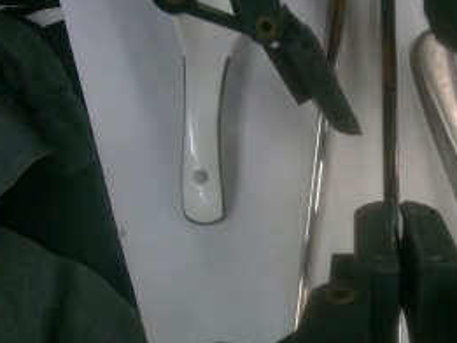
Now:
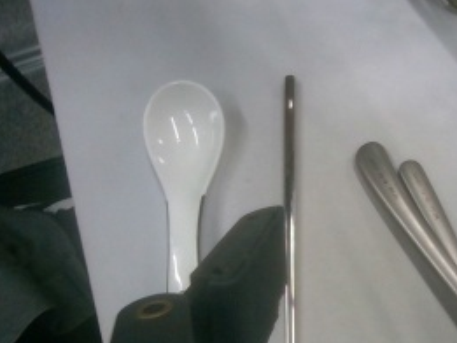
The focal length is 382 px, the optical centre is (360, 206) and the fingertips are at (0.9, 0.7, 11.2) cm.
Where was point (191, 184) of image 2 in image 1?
[214, 43]
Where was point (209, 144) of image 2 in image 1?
out of view
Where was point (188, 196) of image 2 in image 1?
[208, 58]
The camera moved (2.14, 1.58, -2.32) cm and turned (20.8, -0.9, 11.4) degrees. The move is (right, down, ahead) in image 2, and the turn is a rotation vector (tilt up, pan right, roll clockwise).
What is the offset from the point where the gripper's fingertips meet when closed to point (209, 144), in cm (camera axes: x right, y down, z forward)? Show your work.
Same point in image 1: out of view, so can't triangulate
Depth ≈ 20.1 cm
Right of the camera = (x - centre x) × depth / focal length = (209 - 360) × 20.1 / 382 = -7.9 cm
Down from the camera = (y - centre y) × depth / focal length = (144 - 206) × 20.1 / 382 = -3.3 cm
Offset = (right, down, depth) - fingertips = (-7.9, -3.3, 20.1) - (0.9, 0.7, 11.2) = (-8.8, -4.0, 8.9) cm
If I closed now, would that point be between the fingertips? no
